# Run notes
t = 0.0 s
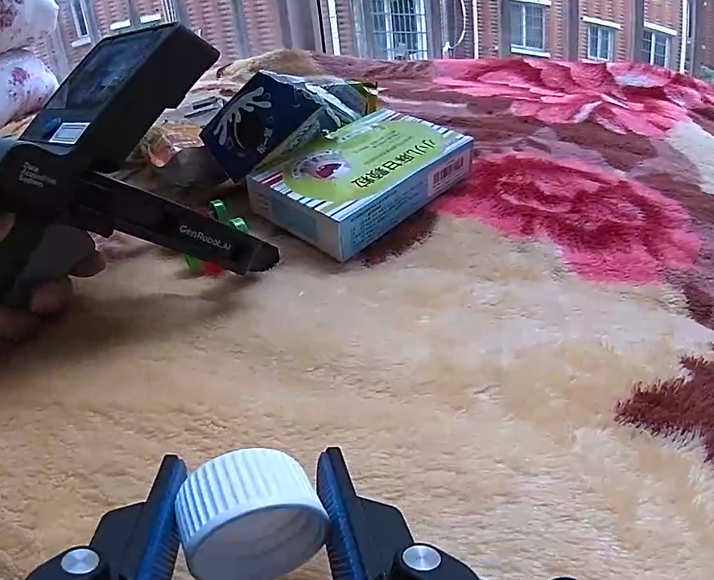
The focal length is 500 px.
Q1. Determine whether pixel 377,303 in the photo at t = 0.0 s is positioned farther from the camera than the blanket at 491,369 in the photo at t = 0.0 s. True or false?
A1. True

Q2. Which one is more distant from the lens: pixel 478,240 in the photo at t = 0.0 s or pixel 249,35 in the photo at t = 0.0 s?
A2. Pixel 249,35 in the photo at t = 0.0 s

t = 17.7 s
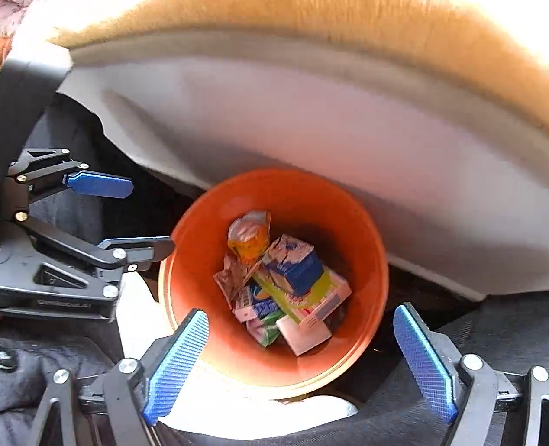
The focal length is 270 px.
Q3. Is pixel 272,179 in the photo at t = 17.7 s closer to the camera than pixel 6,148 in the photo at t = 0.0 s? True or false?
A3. False

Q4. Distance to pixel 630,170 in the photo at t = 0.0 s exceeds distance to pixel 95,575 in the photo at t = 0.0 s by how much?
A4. 32.7 cm

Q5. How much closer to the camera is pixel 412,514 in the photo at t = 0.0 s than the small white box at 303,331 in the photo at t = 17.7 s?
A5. 22.7 cm

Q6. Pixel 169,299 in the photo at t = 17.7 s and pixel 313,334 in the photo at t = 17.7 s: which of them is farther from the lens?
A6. Pixel 313,334 in the photo at t = 17.7 s

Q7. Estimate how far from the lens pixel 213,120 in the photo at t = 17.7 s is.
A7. 26.5 cm

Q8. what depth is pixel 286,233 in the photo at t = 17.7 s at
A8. 38.1 cm

